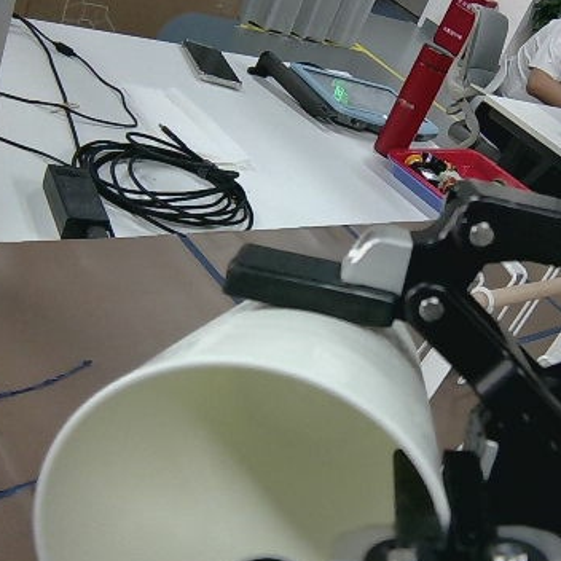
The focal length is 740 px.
Query: The gripper tips — how far from the cup @ [246, 447]?
Result: 0.054 m
